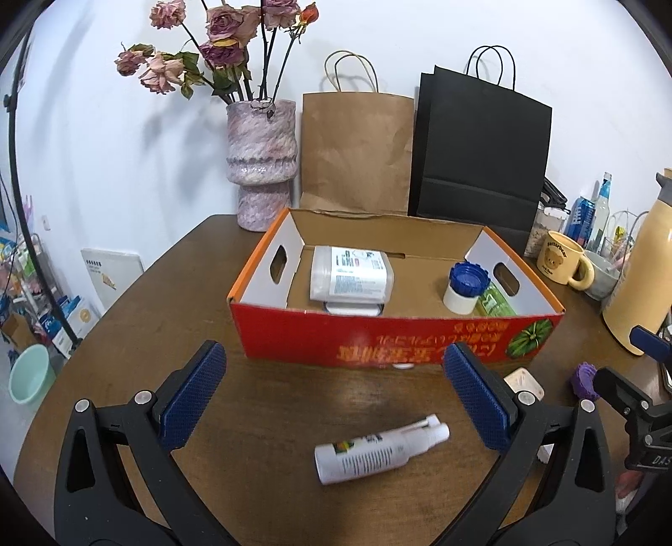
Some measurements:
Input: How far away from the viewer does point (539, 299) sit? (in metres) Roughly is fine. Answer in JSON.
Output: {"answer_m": 0.23}
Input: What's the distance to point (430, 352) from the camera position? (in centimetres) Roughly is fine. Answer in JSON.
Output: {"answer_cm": 21}
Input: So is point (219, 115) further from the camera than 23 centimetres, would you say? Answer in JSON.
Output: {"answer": true}
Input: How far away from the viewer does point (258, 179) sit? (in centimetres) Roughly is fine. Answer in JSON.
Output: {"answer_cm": 40}
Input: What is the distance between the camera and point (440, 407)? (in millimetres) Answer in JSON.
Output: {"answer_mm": 185}
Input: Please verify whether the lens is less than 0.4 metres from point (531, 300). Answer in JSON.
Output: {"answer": true}
